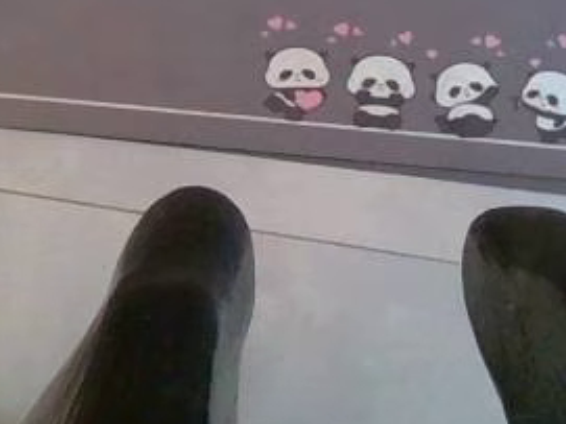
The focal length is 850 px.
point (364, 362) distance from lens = 61.7cm.
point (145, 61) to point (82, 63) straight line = 4.7cm.
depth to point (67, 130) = 61.9cm.
